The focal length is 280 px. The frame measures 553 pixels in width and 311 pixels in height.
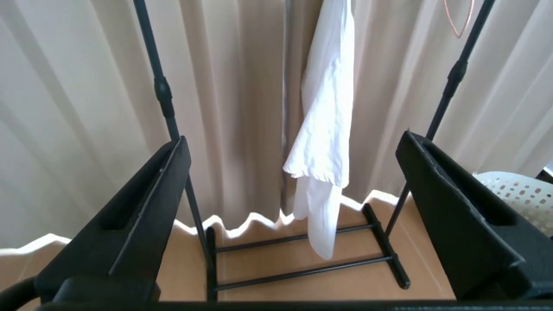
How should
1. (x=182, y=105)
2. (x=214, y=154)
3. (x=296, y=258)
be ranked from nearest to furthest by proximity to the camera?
(x=182, y=105) < (x=214, y=154) < (x=296, y=258)

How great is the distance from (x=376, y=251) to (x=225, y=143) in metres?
0.81

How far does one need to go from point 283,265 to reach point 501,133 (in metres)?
1.13

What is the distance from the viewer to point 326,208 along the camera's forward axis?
26.69 inches

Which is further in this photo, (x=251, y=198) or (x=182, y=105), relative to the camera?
(x=251, y=198)

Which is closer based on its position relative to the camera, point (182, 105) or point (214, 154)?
point (182, 105)

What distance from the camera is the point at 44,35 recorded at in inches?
27.32

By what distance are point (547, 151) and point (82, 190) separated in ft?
6.89

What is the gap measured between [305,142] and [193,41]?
45.7 cm

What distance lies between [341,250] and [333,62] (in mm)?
1017

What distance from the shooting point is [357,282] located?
1137 millimetres

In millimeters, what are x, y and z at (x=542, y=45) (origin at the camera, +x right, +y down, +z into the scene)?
(914, -375, 950)

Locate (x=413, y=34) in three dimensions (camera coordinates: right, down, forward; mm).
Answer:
(420, -361, 838)

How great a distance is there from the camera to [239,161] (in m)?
1.08

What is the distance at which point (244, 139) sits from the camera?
1.03m

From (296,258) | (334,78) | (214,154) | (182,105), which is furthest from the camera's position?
(296,258)

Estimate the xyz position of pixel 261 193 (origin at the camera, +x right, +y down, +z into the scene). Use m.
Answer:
(-0.050, 0.166, 1.235)

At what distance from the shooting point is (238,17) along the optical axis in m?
0.75

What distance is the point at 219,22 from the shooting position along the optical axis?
73.4 cm

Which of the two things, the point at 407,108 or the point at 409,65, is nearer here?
the point at 409,65

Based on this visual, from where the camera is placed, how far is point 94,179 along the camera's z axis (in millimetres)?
1050

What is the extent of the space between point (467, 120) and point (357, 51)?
24.37 inches

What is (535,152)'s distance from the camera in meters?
1.38
